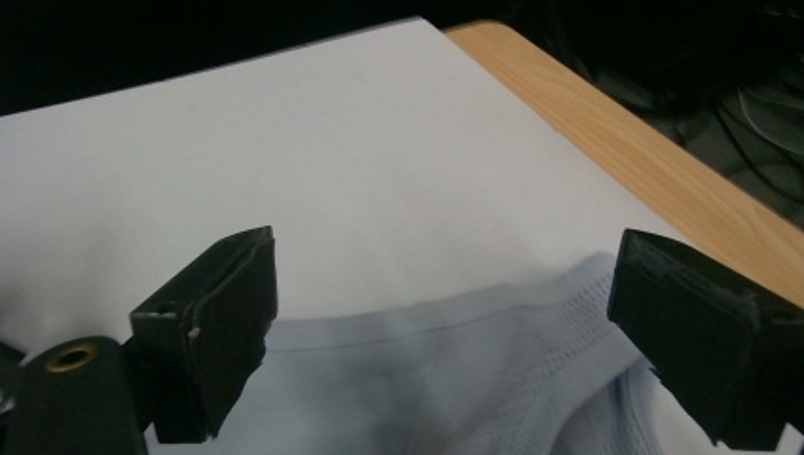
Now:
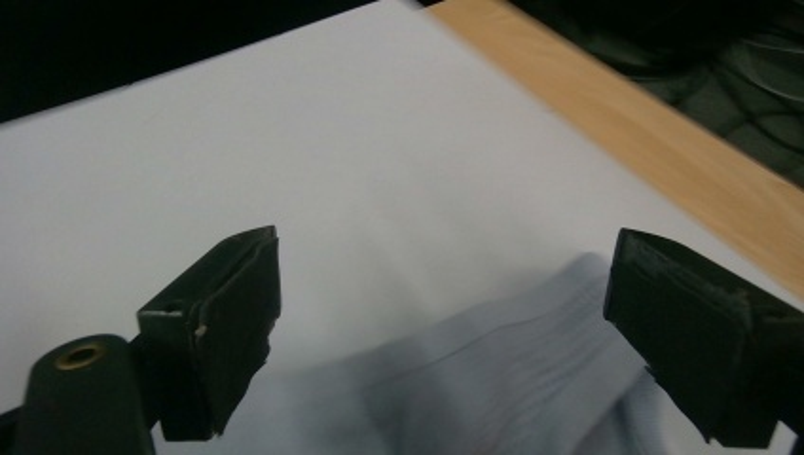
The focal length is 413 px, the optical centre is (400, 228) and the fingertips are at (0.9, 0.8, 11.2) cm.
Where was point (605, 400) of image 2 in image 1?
[605, 376]
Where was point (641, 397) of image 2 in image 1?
[637, 376]
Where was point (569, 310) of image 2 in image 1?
[577, 300]
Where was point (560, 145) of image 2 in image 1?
[564, 160]
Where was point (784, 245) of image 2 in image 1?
[766, 266]
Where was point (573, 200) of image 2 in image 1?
[575, 209]
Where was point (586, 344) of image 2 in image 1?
[590, 331]
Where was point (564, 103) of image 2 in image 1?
[569, 126]
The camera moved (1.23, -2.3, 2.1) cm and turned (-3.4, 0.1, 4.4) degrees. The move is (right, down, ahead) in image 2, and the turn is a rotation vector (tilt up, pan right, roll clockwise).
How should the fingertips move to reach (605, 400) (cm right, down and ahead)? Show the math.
Same point in image 1: (605, 376)
Lens distortion: small
Corrected for the turn = (605, 376) rotated by (3.4, -0.1, -4.4) degrees = (610, 333)
Shift in y = 333 - 400 = -67 px
Pixels from centre = 333 - 228 = 105 px
Depth = (focal length * move down - pixels from centre * move ahead) / shift = (413 * (-2.3) - 105 * 2.1) / (-67) = (-949.9 - 220.5) / (-67) = -1170.4 / (-67) = 17.5 cm
Right of the camera ≈ 8.8 cm
Down from the camera ≈ 7.4 cm
From the fingertips = (right, down, depth) - fingertips = (8.8, 7.4, 17.5) - (0.9, 0.8, 11.2) = (7.9, 6.6, 6.3) cm
Is that point where the fingertips would close? no
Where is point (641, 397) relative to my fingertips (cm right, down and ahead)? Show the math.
Same point in image 1: (637, 376)
Lens distortion: small
Corrected for the turn = (637, 376) rotated by (3.4, -0.1, -4.4) degrees = (641, 331)
Shift in y = 331 - 397 = -66 px
Pixels from centre = 331 - 228 = 103 px
Depth = (focal length * move down - pixels from centre * move ahead) / shift = (413 * (-2.3) - 103 * 2.1) / (-66) = (-949.9 - 216.3) / (-66) = -1166.2 / (-66) = 17.7 cm
Right of the camera ≈ 10.5 cm
Down from the camera ≈ 7.3 cm
From the fingertips = (right, down, depth) - fingertips = (10.5, 7.3, 17.7) - (0.9, 0.8, 11.2) = (9.6, 6.5, 6.5) cm
Is that point where the fingertips would close? no
